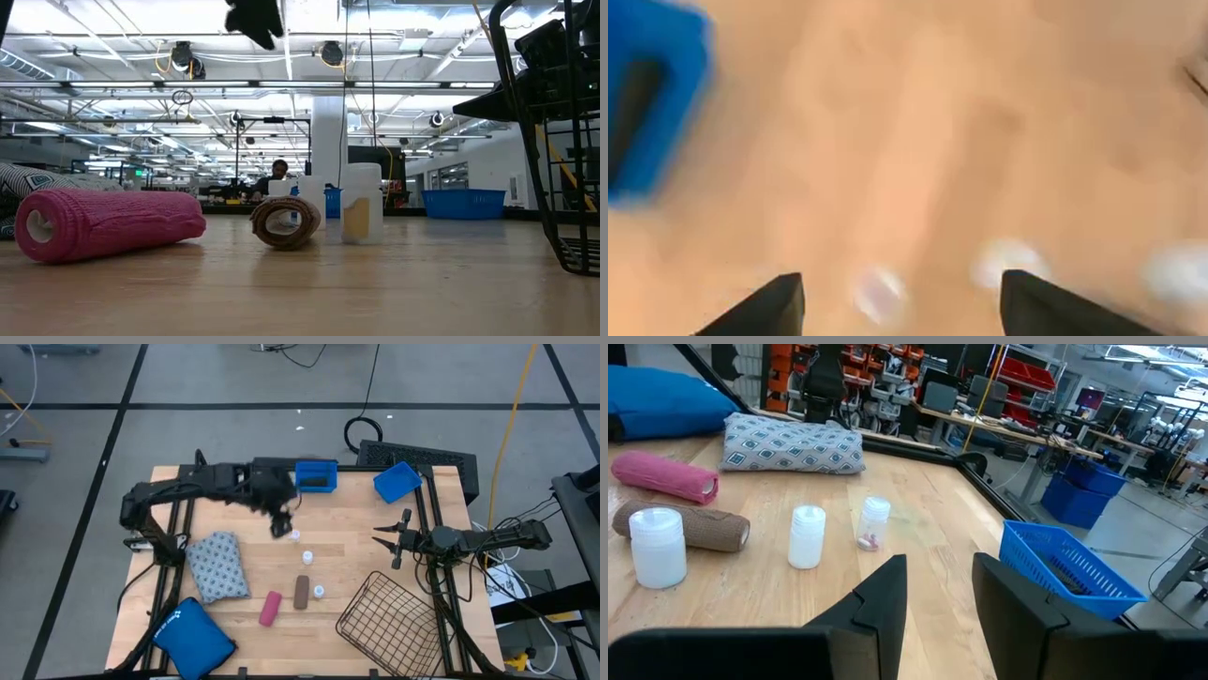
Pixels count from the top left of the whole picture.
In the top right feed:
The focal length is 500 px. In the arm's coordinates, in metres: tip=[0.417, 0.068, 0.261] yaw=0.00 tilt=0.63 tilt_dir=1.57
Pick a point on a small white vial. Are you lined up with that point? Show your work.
Small white vial: pixel (878, 293)
Going straight down, the gripper lands at: (874, 329)
Gap right in the image: about 0.004 m
Gap up in the image: about 0.025 m
Image right, in the arm's axes = (cos(yaw), sin(yaw)) = (cos(0.00), sin(0.00)) = (1.000, 0.000)
Image up, in the arm's axes = (-sin(yaw), cos(yaw)) = (0.000, 1.000)
Move = gap right * image right + gap up * image up = 0.004 * (1.000, 0.000) + 0.025 * (0.000, 1.000) = (0.004, 0.025) m
Target = tip + move = (0.417, 0.068) + (0.004, 0.025) = (0.421, 0.093) m
Length of the move = sqrt(0.004^2 + 0.025^2) = 0.025 m
Lined up (within 0.02 m)? 0.025 >= 0.02, so no
